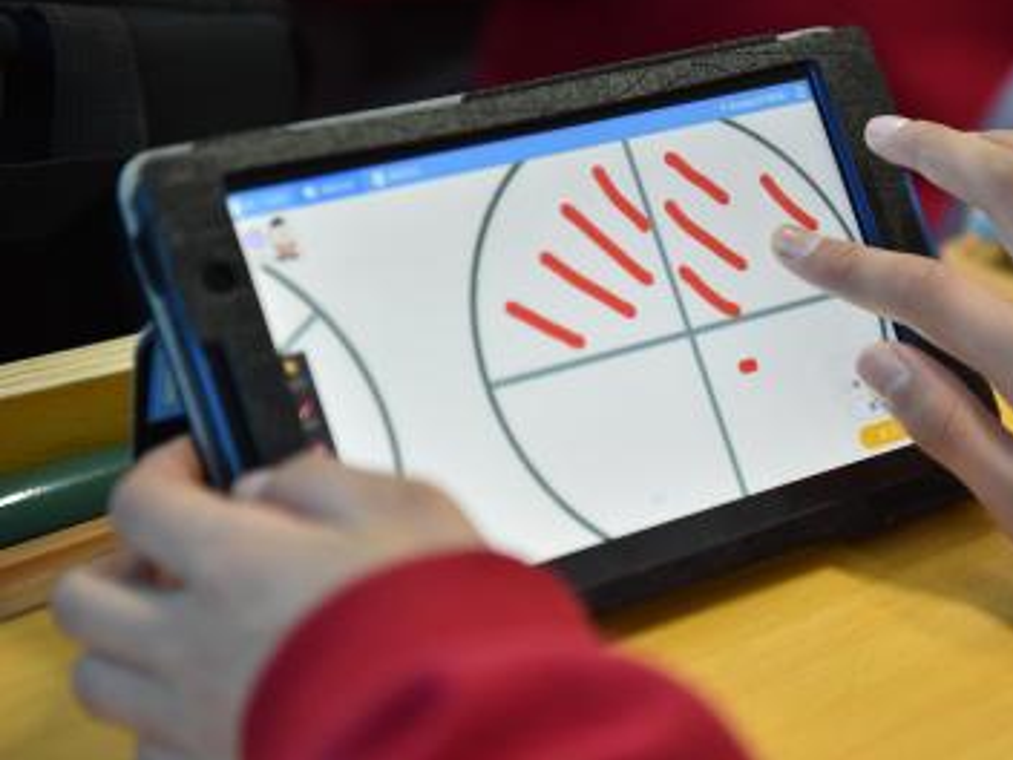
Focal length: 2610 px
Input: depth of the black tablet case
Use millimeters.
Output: 634
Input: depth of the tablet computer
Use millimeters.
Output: 629
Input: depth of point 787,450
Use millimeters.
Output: 645
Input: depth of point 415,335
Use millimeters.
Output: 609
